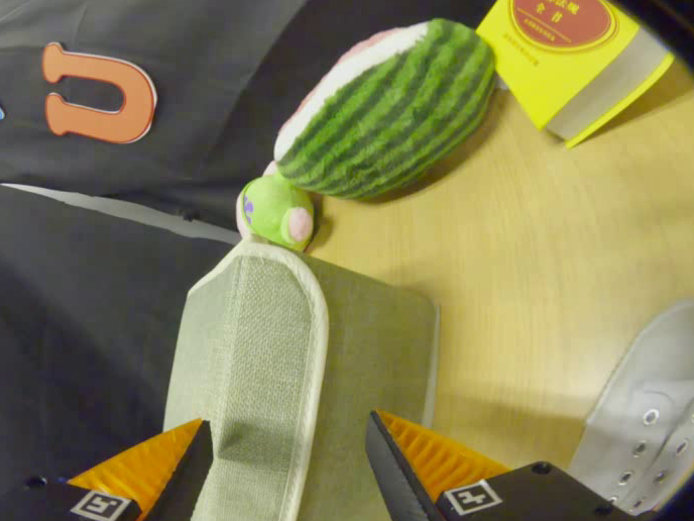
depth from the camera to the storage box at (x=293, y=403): 6 inches
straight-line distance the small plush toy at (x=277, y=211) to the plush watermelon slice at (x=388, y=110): 10 inches
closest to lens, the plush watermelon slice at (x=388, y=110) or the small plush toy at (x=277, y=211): the plush watermelon slice
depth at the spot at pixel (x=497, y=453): 7 inches
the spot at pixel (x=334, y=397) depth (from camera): 7 inches
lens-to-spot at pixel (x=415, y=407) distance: 9 inches
